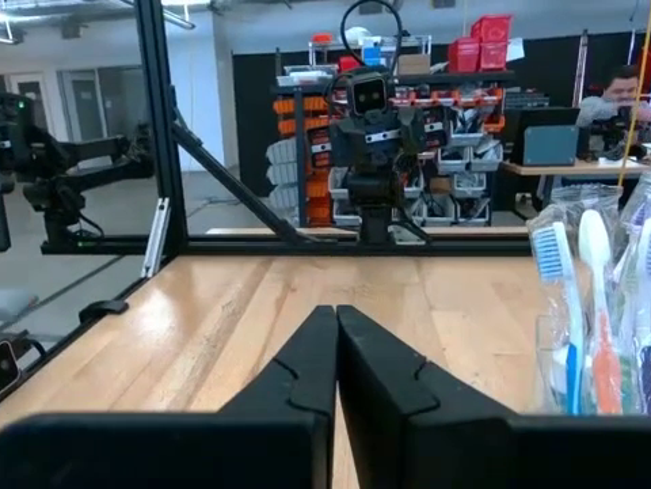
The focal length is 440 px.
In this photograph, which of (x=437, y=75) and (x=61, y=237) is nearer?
(x=61, y=237)

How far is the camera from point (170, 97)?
0.724m

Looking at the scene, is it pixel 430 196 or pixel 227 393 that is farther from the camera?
pixel 430 196

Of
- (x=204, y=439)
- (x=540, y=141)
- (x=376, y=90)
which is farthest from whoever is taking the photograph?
(x=540, y=141)

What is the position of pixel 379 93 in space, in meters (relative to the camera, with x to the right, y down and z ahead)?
(0.069, -0.200, 0.588)

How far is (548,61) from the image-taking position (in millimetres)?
4101

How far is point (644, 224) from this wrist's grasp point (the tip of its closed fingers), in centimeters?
20.7

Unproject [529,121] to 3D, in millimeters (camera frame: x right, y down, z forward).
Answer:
(946, -573, 2125)

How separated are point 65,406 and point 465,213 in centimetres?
218.8

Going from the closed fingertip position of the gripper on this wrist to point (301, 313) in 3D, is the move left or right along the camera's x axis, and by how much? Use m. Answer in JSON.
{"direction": "left", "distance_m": 0.033}

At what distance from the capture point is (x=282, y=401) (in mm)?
60

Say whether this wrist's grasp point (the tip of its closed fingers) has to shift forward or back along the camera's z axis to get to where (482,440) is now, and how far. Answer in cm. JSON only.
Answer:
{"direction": "back", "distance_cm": 6.9}

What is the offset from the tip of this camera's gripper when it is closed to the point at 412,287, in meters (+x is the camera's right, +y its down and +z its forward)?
(0.119, 0.041, 0.520)

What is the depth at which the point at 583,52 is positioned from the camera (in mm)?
4092

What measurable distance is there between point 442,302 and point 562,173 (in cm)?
185.9

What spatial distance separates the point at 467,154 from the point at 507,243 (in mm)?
1580

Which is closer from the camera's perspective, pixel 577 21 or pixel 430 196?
pixel 430 196

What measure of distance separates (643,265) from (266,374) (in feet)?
0.762

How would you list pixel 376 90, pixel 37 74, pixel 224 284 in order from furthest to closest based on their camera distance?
pixel 37 74 → pixel 224 284 → pixel 376 90

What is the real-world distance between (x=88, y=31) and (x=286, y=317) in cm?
418.5

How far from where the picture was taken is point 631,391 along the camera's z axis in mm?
230

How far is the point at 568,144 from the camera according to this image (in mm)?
2132

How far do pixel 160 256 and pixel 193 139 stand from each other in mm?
205

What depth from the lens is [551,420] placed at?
37 millimetres

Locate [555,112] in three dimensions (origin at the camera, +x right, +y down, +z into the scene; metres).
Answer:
(1.054, -0.610, 2.110)

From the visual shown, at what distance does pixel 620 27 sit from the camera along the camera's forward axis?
410.0 cm

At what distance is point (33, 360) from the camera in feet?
1.461
